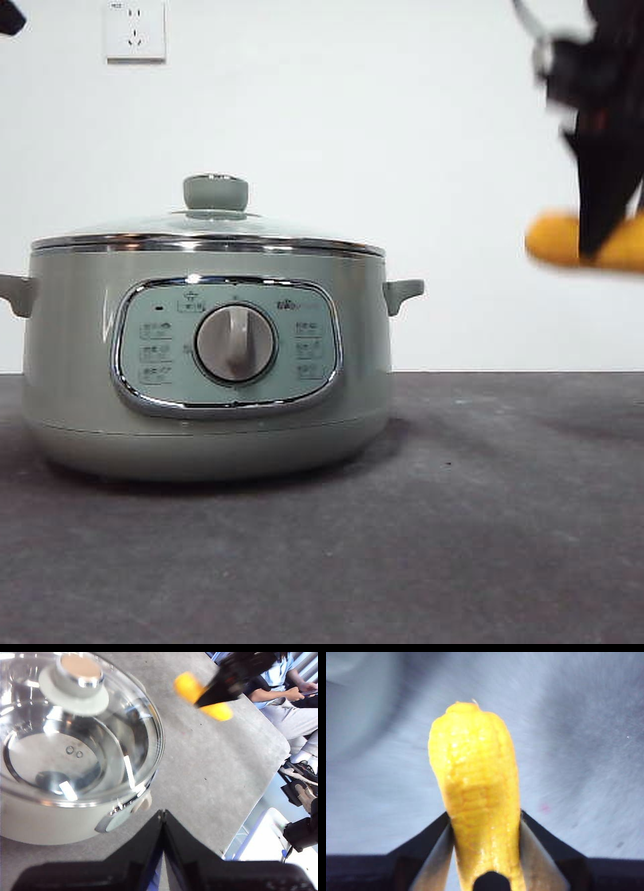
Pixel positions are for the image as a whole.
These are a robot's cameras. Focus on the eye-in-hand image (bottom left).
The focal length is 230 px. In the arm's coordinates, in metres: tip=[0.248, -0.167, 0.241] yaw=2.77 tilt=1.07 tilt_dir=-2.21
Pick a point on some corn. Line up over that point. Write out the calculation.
Corn: pixel (191, 689)
Going straight down, the gripper lands at: (87, 888)
Gap right in the image ≈ 0.099 m
Gap up in the image ≈ 0.311 m
Image right, in the arm's axes = (cos(yaw), sin(yaw)) = (cos(2.77), sin(2.77)) = (-0.932, 0.363)
Image up, in the arm's axes = (-sin(yaw), cos(yaw)) = (-0.363, -0.932)
Move = gap right × image right + gap up × image up = 0.099 × (-0.932, 0.363) + 0.311 × (-0.363, -0.932) = (-0.205, -0.254) m
Target = tip + move = (0.248, -0.167) + (-0.205, -0.254) = (0.043, -0.421) m
Distance to move = √((-0.205)² + (-0.254)²) = 0.326 m
Lined up before the move (within 0.02 m)? 0.326 ≥ 0.02, so no
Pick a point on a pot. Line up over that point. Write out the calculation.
Pot: pixel (54, 821)
Going straight down, the gripper lands at: (87, 888)
Gap right in the image ≈ -0.060 m
Gap up in the image ≈ 0.038 m
Image right, in the arm's axes = (cos(yaw), sin(yaw)) = (cos(2.77), sin(2.77)) = (-0.932, 0.363)
Image up, in the arm's axes = (-sin(yaw), cos(yaw)) = (-0.363, -0.932)
Move = gap right × image right + gap up × image up = -0.060 × (-0.932, 0.363) + 0.038 × (-0.363, -0.932) = (0.042, -0.057) m
Target = tip + move = (0.248, -0.167) + (0.042, -0.057) = (0.290, -0.224) m
Distance to move = √(0.042² + (-0.057)²) = 0.071 m
Lined up before the move (within 0.02 m)? 0.071 ≥ 0.02, so no
